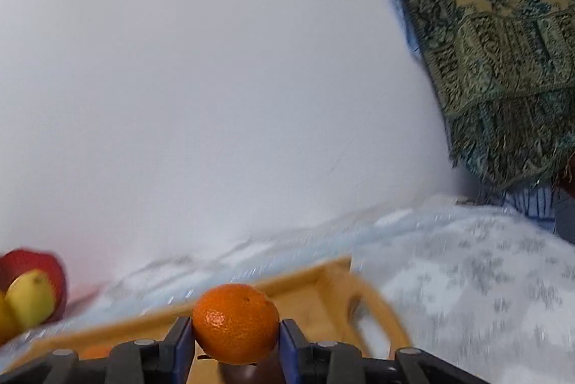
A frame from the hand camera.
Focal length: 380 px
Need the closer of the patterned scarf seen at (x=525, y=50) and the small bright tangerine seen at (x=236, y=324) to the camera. The small bright tangerine is closer to the camera.
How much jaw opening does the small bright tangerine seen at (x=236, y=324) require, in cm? roughly 3.2 cm
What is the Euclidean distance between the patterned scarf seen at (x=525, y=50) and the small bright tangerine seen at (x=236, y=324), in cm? My estimate is 69.1 cm.
